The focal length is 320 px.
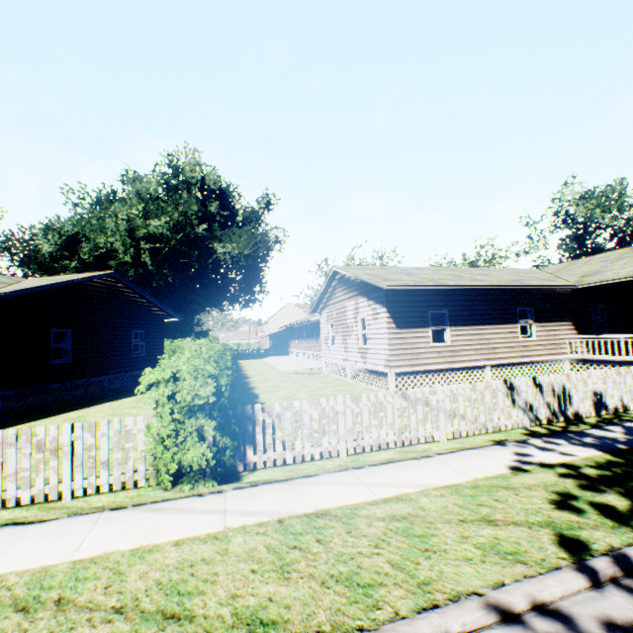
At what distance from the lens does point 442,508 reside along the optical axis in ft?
14.5

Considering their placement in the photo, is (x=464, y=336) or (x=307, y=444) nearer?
(x=307, y=444)

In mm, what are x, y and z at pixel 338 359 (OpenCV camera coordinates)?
(1386, 2681, 19719)

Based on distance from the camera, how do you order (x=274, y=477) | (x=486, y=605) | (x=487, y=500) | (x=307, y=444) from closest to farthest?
1. (x=486, y=605)
2. (x=487, y=500)
3. (x=274, y=477)
4. (x=307, y=444)

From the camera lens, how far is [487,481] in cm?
517

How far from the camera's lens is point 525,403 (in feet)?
26.7

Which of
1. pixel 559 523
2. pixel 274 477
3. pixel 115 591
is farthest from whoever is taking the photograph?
pixel 274 477

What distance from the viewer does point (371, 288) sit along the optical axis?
1498 centimetres

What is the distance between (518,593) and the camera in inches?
116

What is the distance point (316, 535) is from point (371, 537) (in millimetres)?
673

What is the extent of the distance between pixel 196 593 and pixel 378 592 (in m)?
1.79

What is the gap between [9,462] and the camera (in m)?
5.22

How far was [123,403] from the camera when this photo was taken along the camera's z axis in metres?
14.7

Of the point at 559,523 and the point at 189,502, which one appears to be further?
the point at 189,502

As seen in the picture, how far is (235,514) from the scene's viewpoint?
4539mm

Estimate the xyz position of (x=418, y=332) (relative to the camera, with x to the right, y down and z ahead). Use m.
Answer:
(4.53, 0.72, 14.02)

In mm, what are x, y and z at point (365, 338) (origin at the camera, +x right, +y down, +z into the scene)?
(3732, 1696, 24125)

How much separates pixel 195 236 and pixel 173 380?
37.7 metres

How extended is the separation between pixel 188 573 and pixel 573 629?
3645 millimetres

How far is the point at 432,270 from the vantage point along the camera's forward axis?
1861 centimetres

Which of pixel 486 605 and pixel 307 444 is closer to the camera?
pixel 486 605

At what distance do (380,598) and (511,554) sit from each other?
162 centimetres

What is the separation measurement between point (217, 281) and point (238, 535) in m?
42.7
